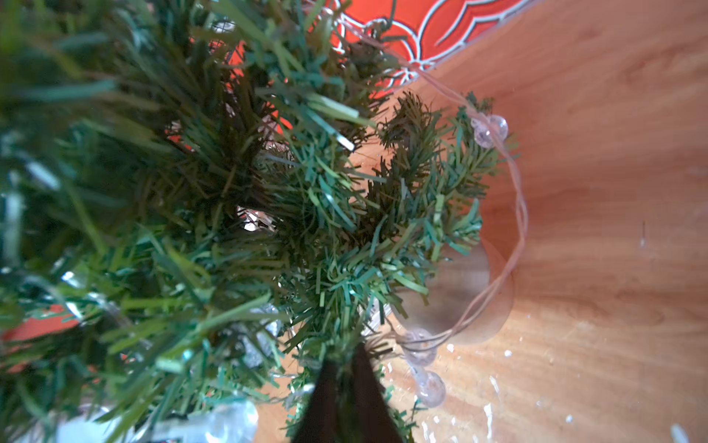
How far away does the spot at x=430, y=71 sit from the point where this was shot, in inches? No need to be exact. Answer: 17 inches.
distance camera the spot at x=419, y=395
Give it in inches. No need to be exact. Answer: 9 inches.
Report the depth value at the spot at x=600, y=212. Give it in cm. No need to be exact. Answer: 20 centimeters.
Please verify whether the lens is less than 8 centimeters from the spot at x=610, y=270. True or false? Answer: False.
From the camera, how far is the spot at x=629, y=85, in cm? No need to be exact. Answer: 21 centimeters.
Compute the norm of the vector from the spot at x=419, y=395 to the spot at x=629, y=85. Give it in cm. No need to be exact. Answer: 31 centimeters.
